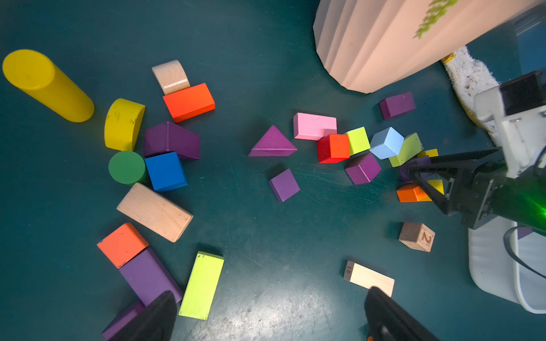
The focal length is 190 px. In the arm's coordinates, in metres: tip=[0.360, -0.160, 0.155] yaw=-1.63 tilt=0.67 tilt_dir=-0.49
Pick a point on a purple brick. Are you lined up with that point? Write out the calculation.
Purple brick: pixel (363, 168)
Going straight down, the gripper lands at: (232, 246)
Error right in the picture: about 0.167 m
Error up in the picture: about 0.089 m
Picture right, in the arm's axes = (cos(yaw), sin(yaw)) = (cos(-1.63), sin(-1.63)) = (-0.059, -0.998)
Picture up, in the arm's axes = (-sin(yaw), cos(yaw)) = (0.998, -0.059)
Move = error right * picture right + error up * picture up = 0.167 * (-0.059, -0.998) + 0.089 * (0.998, -0.059) = (0.079, -0.172) m
Target = tip + move = (0.360, -0.160) + (0.079, -0.172) = (0.439, -0.332) m
Length of the move = sqrt(0.079^2 + (-0.172)^2) = 0.189 m
Lined up (within 0.02 m)? 0.189 >= 0.02, so no
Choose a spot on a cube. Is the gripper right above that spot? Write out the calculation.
Cube: pixel (385, 145)
Going straight down, the gripper lands at: (232, 246)
Error right in the picture: about 0.205 m
Error up in the picture: about 0.122 m
Picture right, in the arm's axes = (cos(yaw), sin(yaw)) = (cos(-1.63), sin(-1.63)) = (-0.059, -0.998)
Picture up, in the arm's axes = (-sin(yaw), cos(yaw)) = (0.998, -0.059)
Move = error right * picture right + error up * picture up = 0.205 * (-0.059, -0.998) + 0.122 * (0.998, -0.059) = (0.110, -0.212) m
Target = tip + move = (0.360, -0.160) + (0.110, -0.212) = (0.470, -0.372) m
Length of the move = sqrt(0.110^2 + (-0.212)^2) = 0.239 m
Lined up (within 0.02 m)? 0.239 >= 0.02, so no
